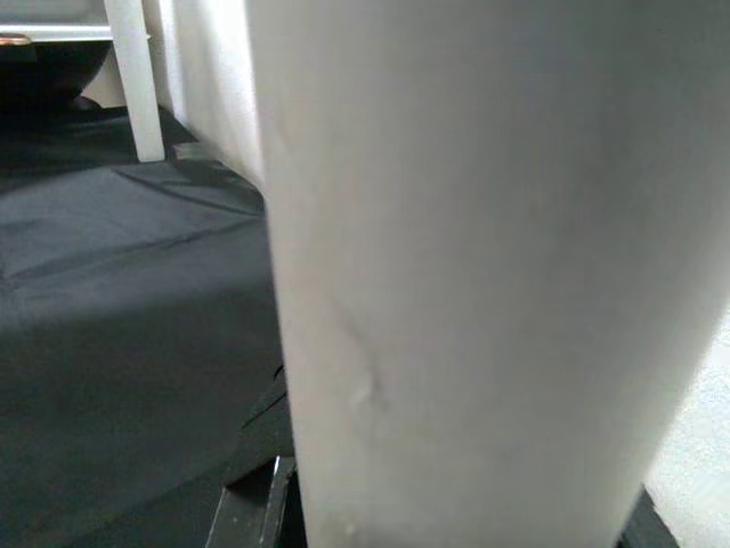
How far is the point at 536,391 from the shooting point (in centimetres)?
5.1

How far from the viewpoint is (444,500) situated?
5.6 cm

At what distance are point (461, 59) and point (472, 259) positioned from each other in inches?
0.73

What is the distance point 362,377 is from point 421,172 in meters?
0.023

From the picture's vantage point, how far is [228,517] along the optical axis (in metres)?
0.065

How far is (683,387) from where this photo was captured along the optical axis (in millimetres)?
84

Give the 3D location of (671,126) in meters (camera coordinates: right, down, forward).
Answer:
(0.030, -0.014, 0.045)

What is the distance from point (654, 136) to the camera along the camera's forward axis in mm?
46

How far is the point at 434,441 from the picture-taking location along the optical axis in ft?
0.173

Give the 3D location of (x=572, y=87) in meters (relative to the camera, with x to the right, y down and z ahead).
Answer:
(0.019, -0.017, 0.042)

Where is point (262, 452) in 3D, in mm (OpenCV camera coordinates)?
(-15, 27, 67)

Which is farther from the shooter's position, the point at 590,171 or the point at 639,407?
the point at 639,407

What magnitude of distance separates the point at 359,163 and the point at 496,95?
0.014m

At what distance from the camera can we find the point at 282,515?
0.062m

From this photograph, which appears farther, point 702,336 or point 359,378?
point 702,336

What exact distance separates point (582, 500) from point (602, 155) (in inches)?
1.82

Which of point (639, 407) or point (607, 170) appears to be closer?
point (607, 170)

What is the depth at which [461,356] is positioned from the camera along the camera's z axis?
0.161 feet

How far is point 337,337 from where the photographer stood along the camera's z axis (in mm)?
52

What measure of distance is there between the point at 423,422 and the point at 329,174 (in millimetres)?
29

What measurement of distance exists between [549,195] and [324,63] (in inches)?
1.02
